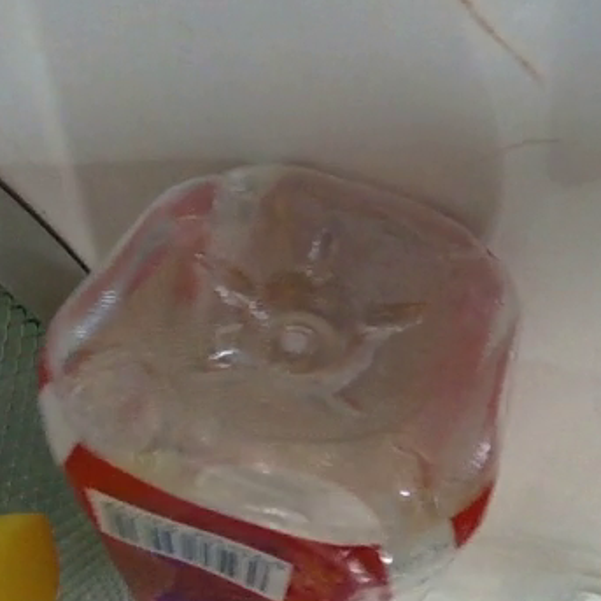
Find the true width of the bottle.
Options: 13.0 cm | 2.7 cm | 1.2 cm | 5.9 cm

5.9 cm

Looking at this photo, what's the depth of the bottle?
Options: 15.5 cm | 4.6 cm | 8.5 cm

8.5 cm

